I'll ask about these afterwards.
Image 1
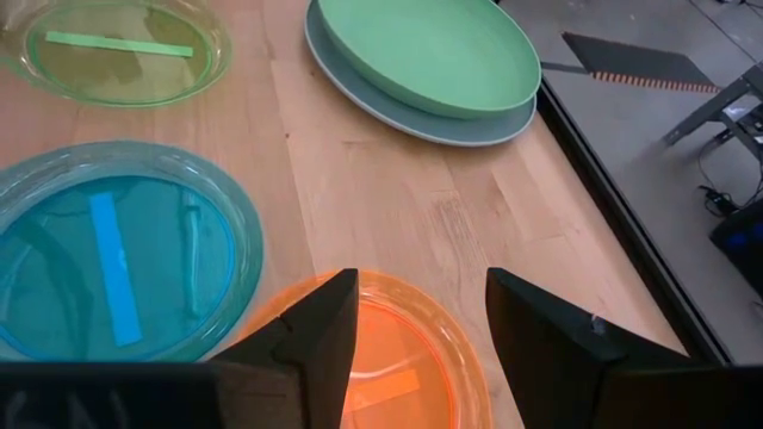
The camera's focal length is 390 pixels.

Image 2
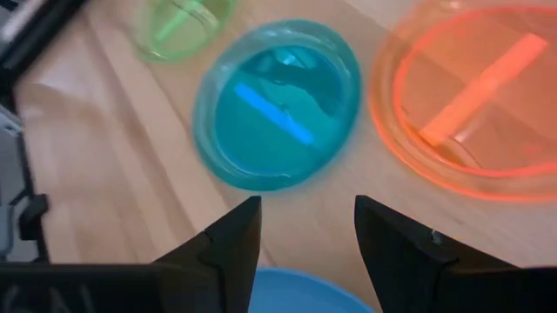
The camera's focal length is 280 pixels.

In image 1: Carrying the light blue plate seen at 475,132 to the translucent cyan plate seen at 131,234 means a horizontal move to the left in the frame.
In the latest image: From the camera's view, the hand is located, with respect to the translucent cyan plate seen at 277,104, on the right.
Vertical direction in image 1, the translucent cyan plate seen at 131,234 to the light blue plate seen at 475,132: up.
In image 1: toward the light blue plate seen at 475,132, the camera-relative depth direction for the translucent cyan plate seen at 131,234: farther
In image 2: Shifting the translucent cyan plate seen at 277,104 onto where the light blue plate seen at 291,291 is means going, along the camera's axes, 1.0 cm right, 13.5 cm down and 6.3 cm back.
